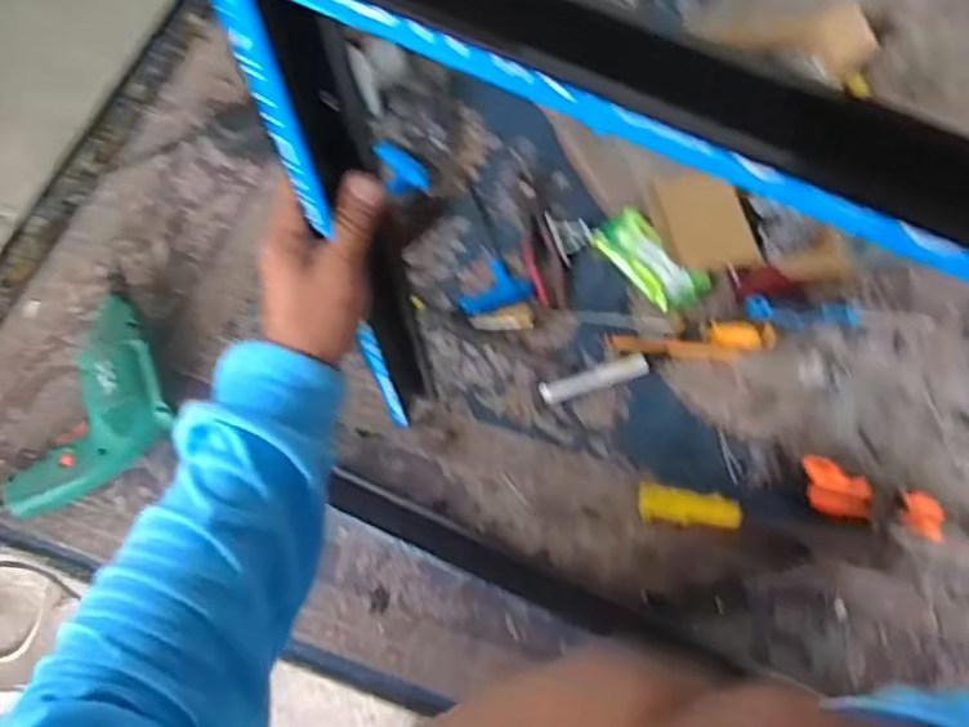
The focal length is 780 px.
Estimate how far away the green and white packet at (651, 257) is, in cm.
89.1
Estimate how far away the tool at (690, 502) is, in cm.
76.0
